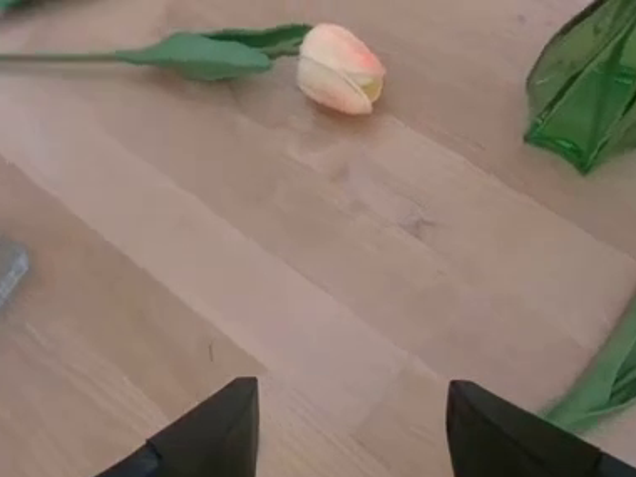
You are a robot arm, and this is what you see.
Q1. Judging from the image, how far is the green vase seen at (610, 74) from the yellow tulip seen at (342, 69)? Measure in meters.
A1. Approx. 0.115m.

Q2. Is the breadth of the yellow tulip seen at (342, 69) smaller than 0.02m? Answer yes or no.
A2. No.

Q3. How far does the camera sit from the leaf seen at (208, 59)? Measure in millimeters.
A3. Approx. 279mm.

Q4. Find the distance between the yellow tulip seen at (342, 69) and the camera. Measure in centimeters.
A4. Approx. 25.7cm.

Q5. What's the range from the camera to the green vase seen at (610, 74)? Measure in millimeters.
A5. Approx. 213mm.

